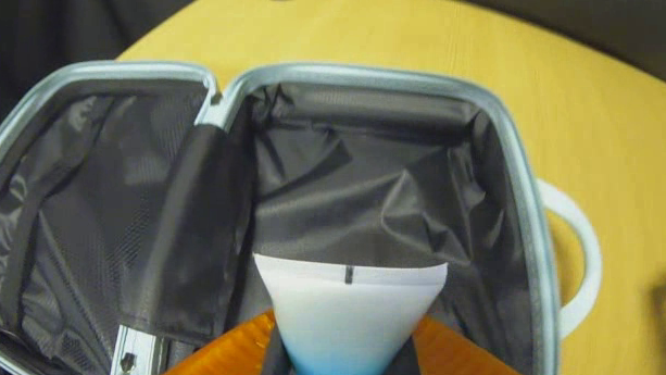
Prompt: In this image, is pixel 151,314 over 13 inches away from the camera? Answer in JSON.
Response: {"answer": false}

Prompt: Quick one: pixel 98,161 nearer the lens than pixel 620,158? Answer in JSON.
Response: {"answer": true}

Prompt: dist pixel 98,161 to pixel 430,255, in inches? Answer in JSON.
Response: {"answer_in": 10.8}

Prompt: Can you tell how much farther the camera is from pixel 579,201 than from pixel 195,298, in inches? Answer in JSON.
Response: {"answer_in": 4.4}

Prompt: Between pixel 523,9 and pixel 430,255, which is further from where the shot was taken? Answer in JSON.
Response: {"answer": "pixel 523,9"}

